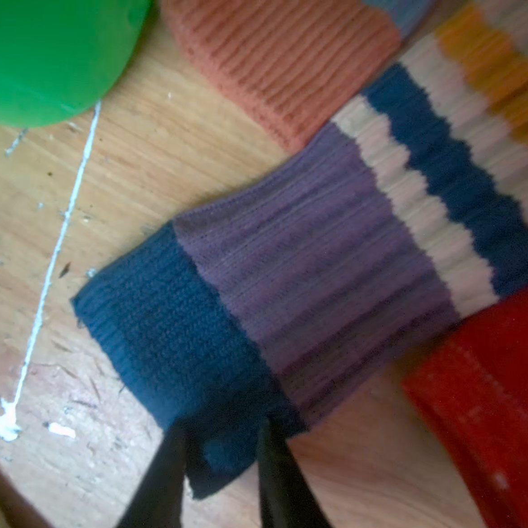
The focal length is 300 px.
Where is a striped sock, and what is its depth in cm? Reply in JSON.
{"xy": [489, 162], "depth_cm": 8.0}
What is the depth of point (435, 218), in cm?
8.4
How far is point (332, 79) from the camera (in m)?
0.087
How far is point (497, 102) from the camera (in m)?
0.080
